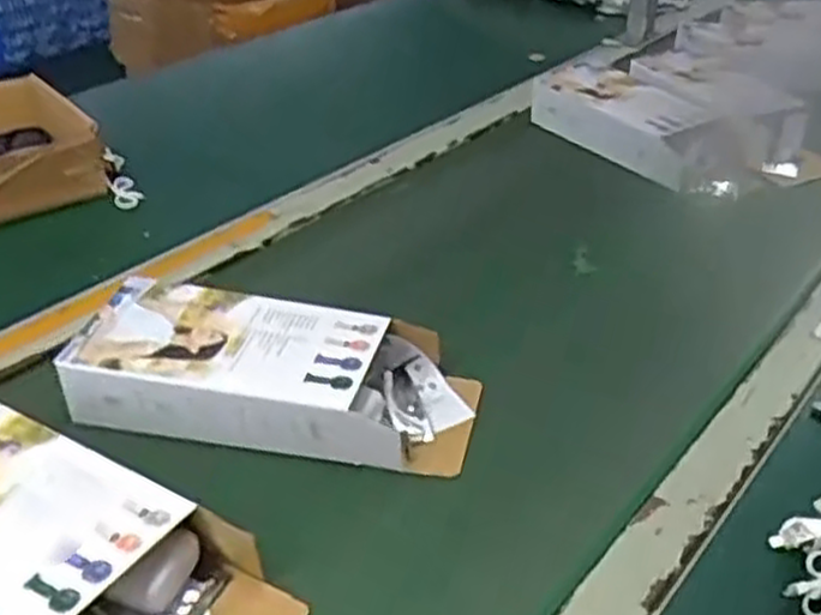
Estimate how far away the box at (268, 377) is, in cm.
59.2
